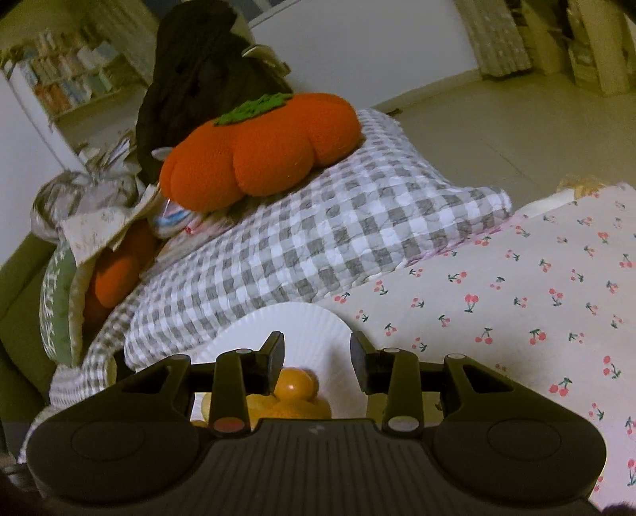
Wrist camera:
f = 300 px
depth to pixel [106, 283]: 0.528m.
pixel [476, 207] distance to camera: 0.262m.
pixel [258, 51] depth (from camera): 0.763m.
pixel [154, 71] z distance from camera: 0.967m.
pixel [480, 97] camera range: 1.359m.
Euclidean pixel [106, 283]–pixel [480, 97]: 1.991m.
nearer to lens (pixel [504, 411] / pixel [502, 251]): Pixel [504, 411].
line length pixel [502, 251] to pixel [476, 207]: 0.055m.
